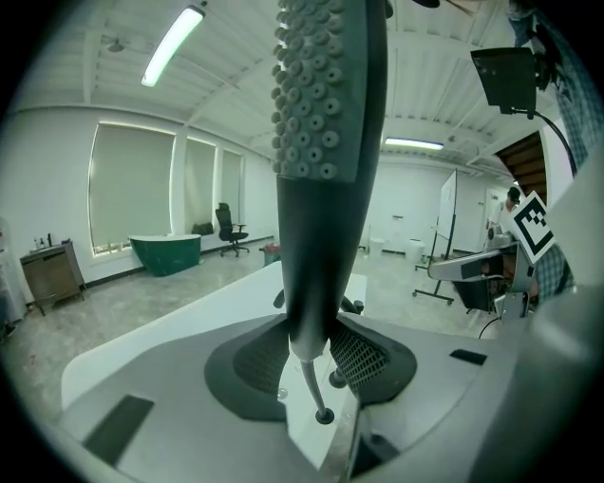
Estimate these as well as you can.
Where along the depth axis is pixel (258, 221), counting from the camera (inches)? Approx. 174.9 in.
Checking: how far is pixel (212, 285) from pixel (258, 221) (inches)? Approx. 114.6 in.
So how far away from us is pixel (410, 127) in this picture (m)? Approx. 1.782 m.
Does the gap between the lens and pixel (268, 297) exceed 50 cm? Yep.
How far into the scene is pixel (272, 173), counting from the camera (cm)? Approx. 462.2 cm.
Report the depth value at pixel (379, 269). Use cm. Approx. 268.2 cm.
